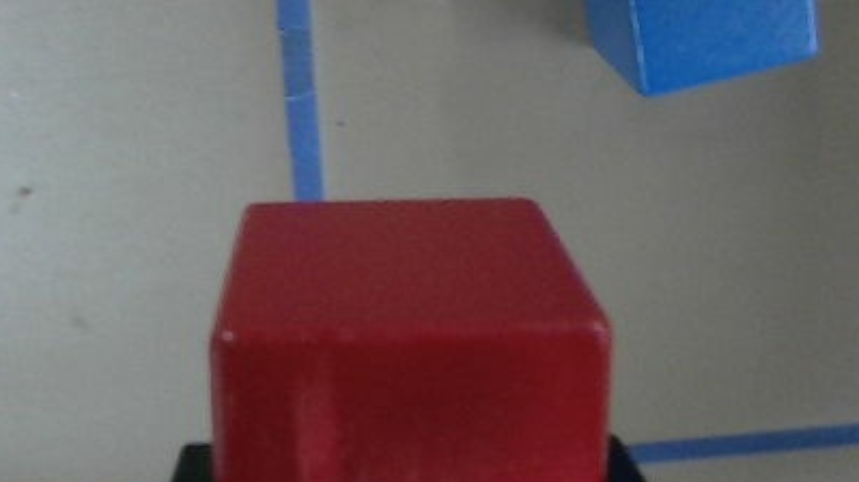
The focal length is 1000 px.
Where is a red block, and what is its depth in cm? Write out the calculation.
Position in the image: (412, 351)
Edges: (216, 423), (603, 423)
Apparent size = 603 - 216 = 387 px
Physical size ≈ 4.8 cm
Distance from the camera = focal length · physical size / apparent size = 1000 · 4.8 / 387 = 12.4 cm
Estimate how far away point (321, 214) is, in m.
0.16
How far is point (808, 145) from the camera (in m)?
0.34
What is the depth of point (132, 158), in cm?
32.9
